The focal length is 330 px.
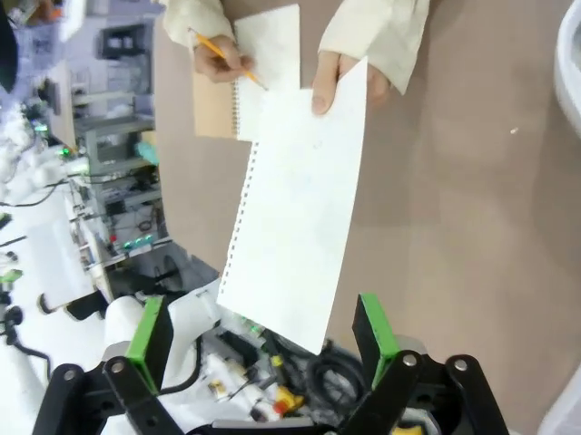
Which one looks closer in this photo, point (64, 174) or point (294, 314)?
point (294, 314)

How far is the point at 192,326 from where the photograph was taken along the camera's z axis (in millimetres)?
761

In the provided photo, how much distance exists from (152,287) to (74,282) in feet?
3.191

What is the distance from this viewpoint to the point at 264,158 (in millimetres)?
297

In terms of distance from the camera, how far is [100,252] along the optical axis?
2.115 metres

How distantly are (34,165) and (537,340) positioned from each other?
2635 mm

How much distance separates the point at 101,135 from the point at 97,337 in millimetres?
1848

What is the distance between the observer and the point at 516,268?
0.298 metres

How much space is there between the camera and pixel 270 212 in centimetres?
27.4

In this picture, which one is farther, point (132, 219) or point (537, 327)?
point (132, 219)

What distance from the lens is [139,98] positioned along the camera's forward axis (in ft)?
8.809

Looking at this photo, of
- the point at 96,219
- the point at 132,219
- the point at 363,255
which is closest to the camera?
the point at 363,255

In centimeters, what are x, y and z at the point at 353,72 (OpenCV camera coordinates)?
(4.9, -12.0, 23.8)

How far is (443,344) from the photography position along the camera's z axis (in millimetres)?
388

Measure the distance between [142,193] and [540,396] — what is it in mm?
2622

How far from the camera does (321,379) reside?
81.9 cm

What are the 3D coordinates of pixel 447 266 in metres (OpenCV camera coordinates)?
(0.184, 0.050, 0.359)
